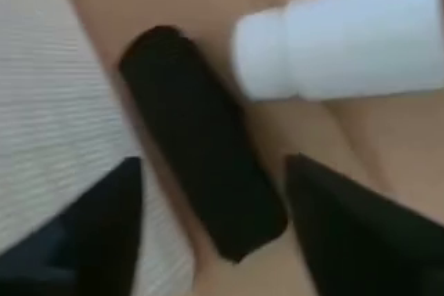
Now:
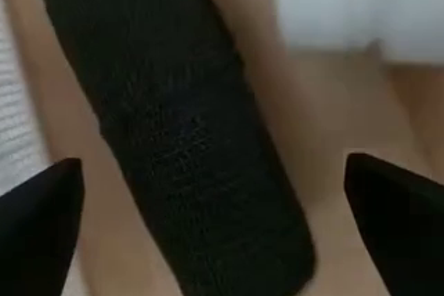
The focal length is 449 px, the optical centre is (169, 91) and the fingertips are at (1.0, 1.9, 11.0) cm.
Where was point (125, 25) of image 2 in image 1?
[168, 99]
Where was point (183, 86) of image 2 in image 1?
[205, 129]
